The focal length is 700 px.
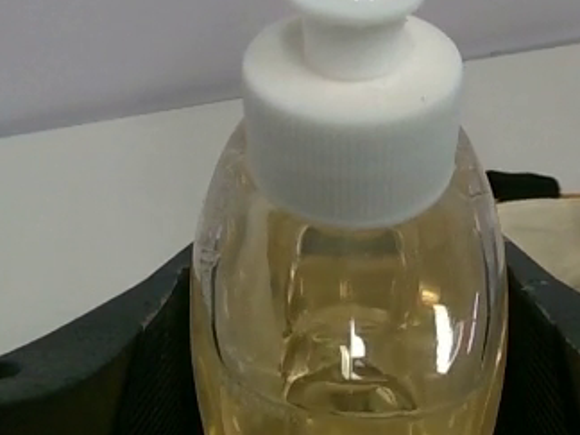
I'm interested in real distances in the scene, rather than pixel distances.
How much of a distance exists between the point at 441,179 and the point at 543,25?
0.772 m

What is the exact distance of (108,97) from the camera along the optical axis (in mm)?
740

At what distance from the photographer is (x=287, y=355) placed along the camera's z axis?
0.322ft

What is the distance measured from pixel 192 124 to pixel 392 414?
2.138ft

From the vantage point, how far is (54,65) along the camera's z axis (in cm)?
69.6

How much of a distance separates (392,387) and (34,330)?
0.542m

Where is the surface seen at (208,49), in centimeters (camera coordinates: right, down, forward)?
(-8.2, -17.3, 71.5)

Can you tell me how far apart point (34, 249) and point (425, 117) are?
0.606 meters

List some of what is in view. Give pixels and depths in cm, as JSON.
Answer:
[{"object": "amber bottle", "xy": [346, 333], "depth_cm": 9.7}]

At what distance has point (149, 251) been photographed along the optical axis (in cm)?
63.1

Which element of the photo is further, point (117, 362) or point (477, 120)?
point (477, 120)

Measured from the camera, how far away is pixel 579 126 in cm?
70.1

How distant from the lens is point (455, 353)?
0.323 ft

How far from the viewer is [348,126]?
8.3cm

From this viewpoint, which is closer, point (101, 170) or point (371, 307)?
point (371, 307)

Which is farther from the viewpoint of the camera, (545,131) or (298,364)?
(545,131)

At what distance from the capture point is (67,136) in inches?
28.63

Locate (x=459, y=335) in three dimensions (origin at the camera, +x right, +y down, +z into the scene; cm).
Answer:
(2.4, 1.7, 9.9)
